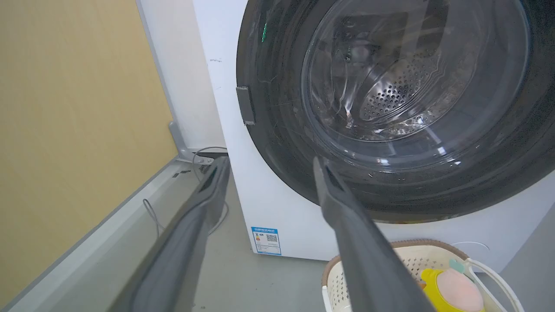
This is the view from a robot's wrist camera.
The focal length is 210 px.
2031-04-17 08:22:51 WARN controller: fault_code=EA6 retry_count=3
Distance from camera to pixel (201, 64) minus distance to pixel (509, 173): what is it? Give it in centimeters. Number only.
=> 58.8
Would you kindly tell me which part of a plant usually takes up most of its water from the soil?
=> The roots usually take up most of a plant's water from the soil.
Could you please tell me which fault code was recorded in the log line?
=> The fault code is EA6.
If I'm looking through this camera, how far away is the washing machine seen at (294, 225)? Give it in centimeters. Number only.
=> 50.4
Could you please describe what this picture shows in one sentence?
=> A gripper reaches towards a white front-loading washing machine with a dark-rimmed round door, with a light-coloured basket on the floor in front of it and a wood-toned panel to the left.
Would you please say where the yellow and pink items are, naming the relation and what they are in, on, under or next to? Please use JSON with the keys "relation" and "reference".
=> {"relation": "in", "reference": "basket"}
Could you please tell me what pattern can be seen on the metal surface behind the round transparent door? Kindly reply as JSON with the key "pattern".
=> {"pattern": "small round holes"}
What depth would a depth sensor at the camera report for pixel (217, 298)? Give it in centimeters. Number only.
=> 53.7
